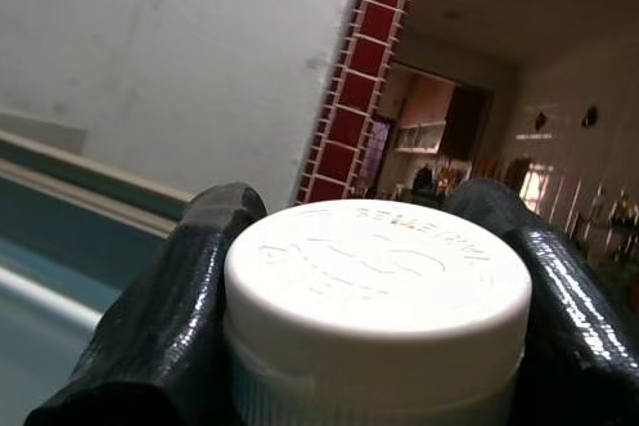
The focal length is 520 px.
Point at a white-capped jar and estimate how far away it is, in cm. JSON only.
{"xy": [378, 335], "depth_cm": 5.2}
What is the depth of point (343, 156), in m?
0.877
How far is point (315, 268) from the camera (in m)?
0.063
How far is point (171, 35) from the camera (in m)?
0.889
